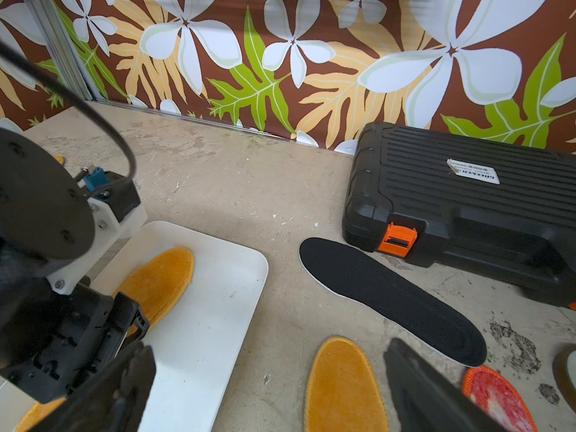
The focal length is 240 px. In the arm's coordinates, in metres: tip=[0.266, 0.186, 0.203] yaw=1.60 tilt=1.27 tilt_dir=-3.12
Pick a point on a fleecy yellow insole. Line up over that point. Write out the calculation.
Fleecy yellow insole: at (343, 404)
Spot straight below the gripper: (260, 430)
Error right in the image ~ 0.083 m
Error up in the image ~ 0.020 m
Image right, in the arm's axes = (cos(yaw), sin(yaw)) = (cos(1.60), sin(1.60)) = (-0.029, 1.000)
Image up, in the arm's axes = (-sin(yaw), cos(yaw)) = (-1.000, -0.029)
Move = error right * image right + error up * image up = 0.083 * (-0.029, 1.000) + 0.020 * (-1.000, -0.029) = (-0.022, 0.082) m
New position = tip + move = (0.266, 0.186) + (-0.022, 0.082) = (0.244, 0.268) m
Distance to move = sqrt((-0.022)**2 + 0.082**2) = 0.085 m
Lined up before moving (within 0.02 m)? 0.085 >= 0.02, so no
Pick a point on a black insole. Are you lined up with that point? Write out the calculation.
Black insole: at (349, 272)
Spot straight below the gripper: (260, 430)
Error right in the image ~ 0.121 m
Error up in the image ~ 0.161 m
Image right, in the arm's axes = (cos(yaw), sin(yaw)) = (cos(1.60), sin(1.60)) = (-0.029, 1.000)
Image up, in the arm's axes = (-sin(yaw), cos(yaw)) = (-1.000, -0.029)
Move = error right * image right + error up * image up = 0.121 * (-0.029, 1.000) + 0.161 * (-1.000, -0.029) = (-0.165, 0.116) m
New position = tip + move = (0.266, 0.186) + (-0.165, 0.116) = (0.101, 0.302) m
Distance to move = sqrt((-0.165)**2 + 0.116**2) = 0.202 m
Lined up (within 0.02 m)? 0.202 >= 0.02, so no
